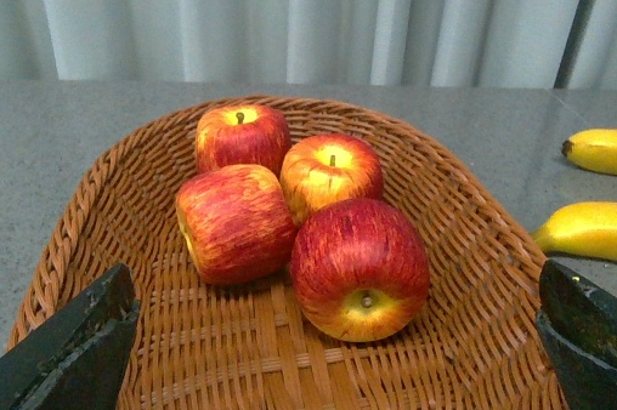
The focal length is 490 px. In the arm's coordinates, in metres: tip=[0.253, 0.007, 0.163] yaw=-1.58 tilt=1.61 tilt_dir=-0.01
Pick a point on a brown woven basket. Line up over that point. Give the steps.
Brown woven basket: pixel (231, 371)
Spot straight below the gripper: below the image
Offset right in the image ≈ -0.031 m
Offset up in the image ≈ 0.086 m
Image right, in the arm's axes = (cos(yaw), sin(yaw)) = (cos(-1.58), sin(-1.58)) = (-0.009, -1.000)
Image up, in the arm's axes = (-sin(yaw), cos(yaw)) = (1.000, -0.009)
Move = offset right × image right + offset up × image up = -0.031 × (-0.009, -1.000) + 0.086 × (1.000, -0.009) = (0.086, 0.030) m
Target = tip + move = (0.253, 0.007) + (0.086, 0.030) = (0.339, 0.037) m
Length of the move = √(0.086² + 0.030²) = 0.091 m
Lined up before the move (within 0.02 m)? 0.091 ≥ 0.02, so no
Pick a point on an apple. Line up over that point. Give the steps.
Apple: pixel (358, 266)
Spot straight below the gripper: below the image
Offset right in the image ≈ 0.027 m
Offset up in the image ≈ 0.095 m
Image right, in the arm's axes = (cos(yaw), sin(yaw)) = (cos(-1.58), sin(-1.58)) = (-0.009, -1.000)
Image up, in the arm's axes = (-sin(yaw), cos(yaw)) = (1.000, -0.009)
Move = offset right × image right + offset up × image up = 0.027 × (-0.009, -1.000) + 0.095 × (1.000, -0.009) = (0.095, -0.028) m
Target = tip + move = (0.253, 0.007) + (0.095, -0.028) = (0.348, -0.021) m
Length of the move = √(0.095² + (-0.028)²) = 0.099 m
Lined up before the move (within 0.02 m)? 0.099 ≥ 0.02, so no
